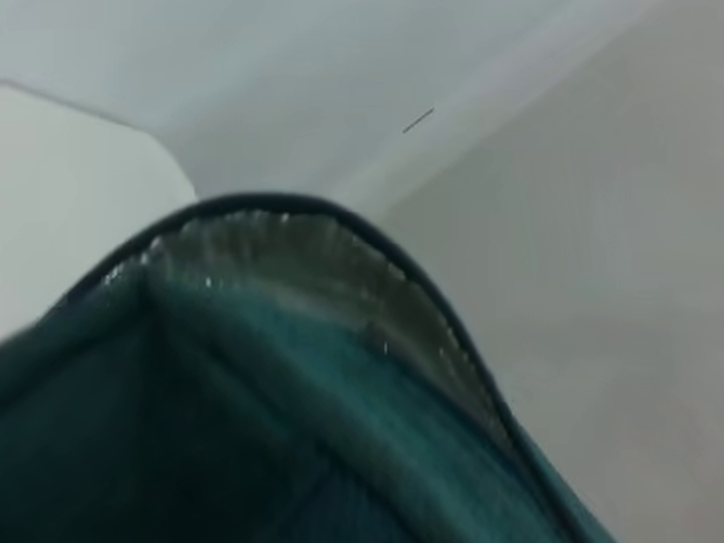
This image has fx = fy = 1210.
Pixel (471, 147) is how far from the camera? Approximately 5.1 feet.
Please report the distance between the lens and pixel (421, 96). Approximately 4.0 feet.
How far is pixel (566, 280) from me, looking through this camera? Approximately 5.1 feet.
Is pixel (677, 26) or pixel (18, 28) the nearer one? Pixel (18, 28).
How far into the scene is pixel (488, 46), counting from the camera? Approximately 3.9 feet.
